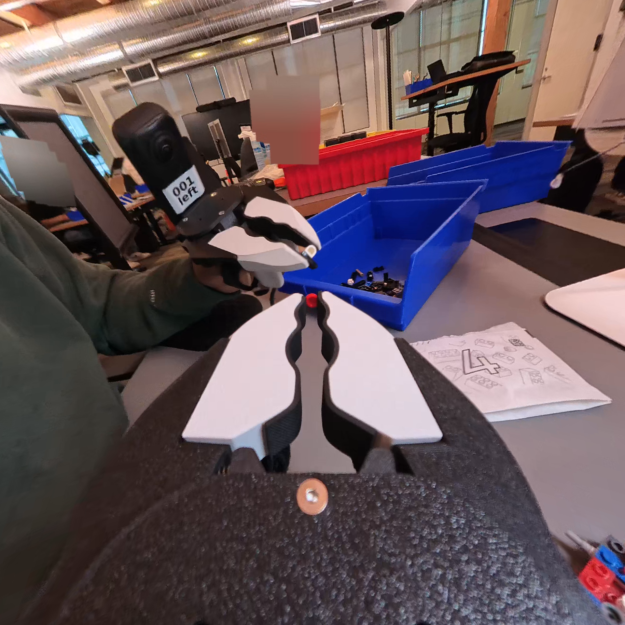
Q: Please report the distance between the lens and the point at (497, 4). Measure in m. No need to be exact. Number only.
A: 3.0
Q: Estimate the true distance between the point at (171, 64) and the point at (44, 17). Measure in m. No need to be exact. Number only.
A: 1.8
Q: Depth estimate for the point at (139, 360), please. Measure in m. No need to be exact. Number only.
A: 0.4
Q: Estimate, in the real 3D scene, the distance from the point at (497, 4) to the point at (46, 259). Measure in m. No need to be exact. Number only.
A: 5.0
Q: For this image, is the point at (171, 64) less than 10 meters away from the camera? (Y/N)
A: Y
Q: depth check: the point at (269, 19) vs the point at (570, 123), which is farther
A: point at (269, 19)
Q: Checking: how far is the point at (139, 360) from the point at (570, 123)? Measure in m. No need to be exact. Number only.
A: 2.3
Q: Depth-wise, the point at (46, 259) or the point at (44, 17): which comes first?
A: point at (46, 259)
